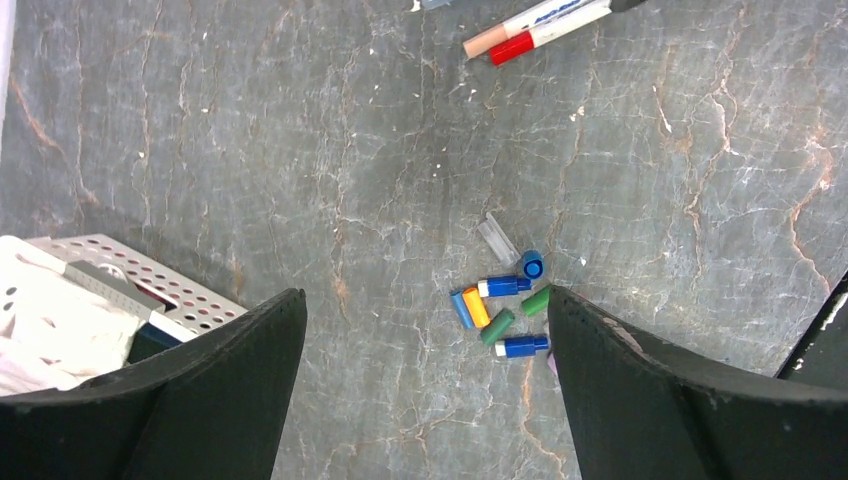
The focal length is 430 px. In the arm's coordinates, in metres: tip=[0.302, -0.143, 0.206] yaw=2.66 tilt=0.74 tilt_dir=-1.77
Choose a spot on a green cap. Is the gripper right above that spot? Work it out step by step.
Green cap: pixel (493, 332)
Spot straight below the gripper: (487, 222)
Offset right in the picture ≈ 0.007 m
Offset up in the picture ≈ -0.088 m
Picture right, in the arm's axes = (cos(yaw), sin(yaw)) = (cos(2.66), sin(2.66)) = (-0.886, 0.463)
Picture up, in the arm's axes = (-sin(yaw), cos(yaw)) = (-0.463, -0.886)
Move = offset right × picture right + offset up × picture up = 0.007 × (-0.886, 0.463) + (-0.088) × (-0.463, -0.886) = (0.035, 0.081) m
Target = tip + move = (0.302, -0.143) + (0.035, 0.081) = (0.337, -0.062) m
Distance to move = √(0.035² + 0.081²) = 0.088 m
Lined up (within 0.02 m)? 0.088 ≥ 0.02, so no
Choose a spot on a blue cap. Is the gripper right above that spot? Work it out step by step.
Blue cap: pixel (531, 260)
Spot straight below the gripper: (487, 222)
Offset right in the picture ≈ 0.034 m
Offset up in the picture ≈ -0.026 m
Picture right, in the arm's axes = (cos(yaw), sin(yaw)) = (cos(2.66), sin(2.66)) = (-0.886, 0.463)
Picture up, in the arm's axes = (-sin(yaw), cos(yaw)) = (-0.463, -0.886)
Move = offset right × picture right + offset up × picture up = 0.034 × (-0.886, 0.463) + (-0.026) × (-0.463, -0.886) = (-0.018, 0.039) m
Target = tip + move = (0.302, -0.143) + (-0.018, 0.039) = (0.284, -0.104) m
Distance to move = √((-0.018)² + 0.039²) = 0.043 m
Lined up (within 0.02 m)? 0.043 ≥ 0.02, so no
